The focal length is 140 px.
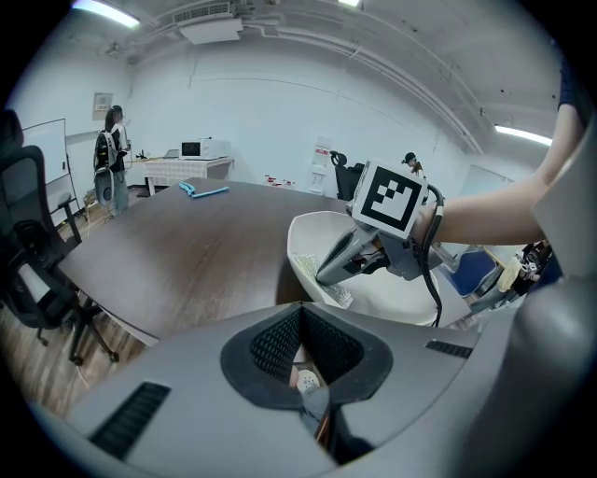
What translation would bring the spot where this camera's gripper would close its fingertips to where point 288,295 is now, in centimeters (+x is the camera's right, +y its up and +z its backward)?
(-3.1, -5.7, -13.4)

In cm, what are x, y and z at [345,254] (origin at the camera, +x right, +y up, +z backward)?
(6.2, -2.7, -19.0)

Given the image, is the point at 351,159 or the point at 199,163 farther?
the point at 351,159

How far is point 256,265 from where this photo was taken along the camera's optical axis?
0.941 ft

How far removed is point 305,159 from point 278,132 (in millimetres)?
692

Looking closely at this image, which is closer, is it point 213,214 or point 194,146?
point 213,214

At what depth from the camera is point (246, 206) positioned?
1.675 ft

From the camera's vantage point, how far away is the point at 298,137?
223.6 cm

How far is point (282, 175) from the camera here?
98.94 inches

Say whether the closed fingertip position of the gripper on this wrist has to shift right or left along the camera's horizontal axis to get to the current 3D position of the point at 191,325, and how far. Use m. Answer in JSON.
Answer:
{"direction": "left", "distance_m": 0.167}

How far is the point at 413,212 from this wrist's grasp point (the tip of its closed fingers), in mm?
134

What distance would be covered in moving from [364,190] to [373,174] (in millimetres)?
20

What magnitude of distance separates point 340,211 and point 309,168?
211.5 cm

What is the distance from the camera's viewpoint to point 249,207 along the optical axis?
0.513 m

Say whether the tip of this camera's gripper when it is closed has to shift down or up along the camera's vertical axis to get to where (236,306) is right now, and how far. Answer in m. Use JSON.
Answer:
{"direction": "down", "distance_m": 0.063}

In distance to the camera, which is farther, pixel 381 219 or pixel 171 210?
pixel 171 210

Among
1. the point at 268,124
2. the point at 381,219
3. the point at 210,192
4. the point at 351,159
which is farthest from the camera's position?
the point at 351,159

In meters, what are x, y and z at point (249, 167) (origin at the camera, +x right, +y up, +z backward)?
(-0.959, 1.249, -2.395)

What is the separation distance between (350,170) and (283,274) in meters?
2.813

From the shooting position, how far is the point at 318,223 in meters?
0.347

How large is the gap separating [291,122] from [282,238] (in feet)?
8.621

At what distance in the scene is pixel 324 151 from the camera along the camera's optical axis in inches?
89.21

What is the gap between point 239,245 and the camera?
0.327 meters

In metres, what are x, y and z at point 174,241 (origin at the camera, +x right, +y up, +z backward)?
(-0.310, -0.016, -0.278)

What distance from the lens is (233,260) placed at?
28.2cm

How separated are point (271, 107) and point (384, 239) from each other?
9.589ft

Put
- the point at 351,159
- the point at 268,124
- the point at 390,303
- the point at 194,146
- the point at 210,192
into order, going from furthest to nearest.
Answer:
the point at 351,159 > the point at 268,124 > the point at 194,146 > the point at 210,192 > the point at 390,303
